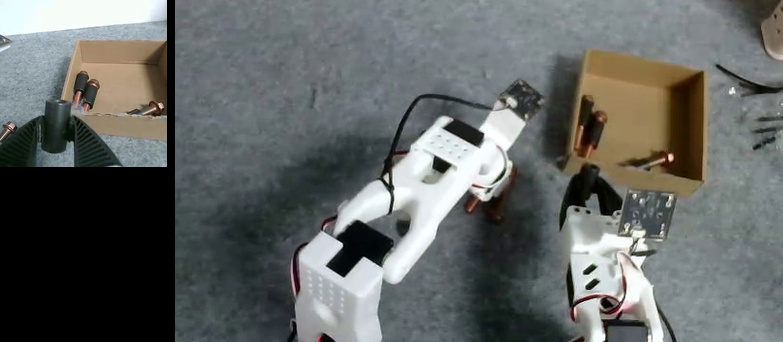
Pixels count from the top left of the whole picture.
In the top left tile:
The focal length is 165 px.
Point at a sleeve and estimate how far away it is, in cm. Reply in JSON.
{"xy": [54, 110], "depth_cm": 11.8}
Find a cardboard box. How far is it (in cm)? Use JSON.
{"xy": [118, 127], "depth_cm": 19.3}
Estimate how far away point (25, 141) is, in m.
0.10
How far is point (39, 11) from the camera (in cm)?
40.5
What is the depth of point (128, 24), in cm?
42.4
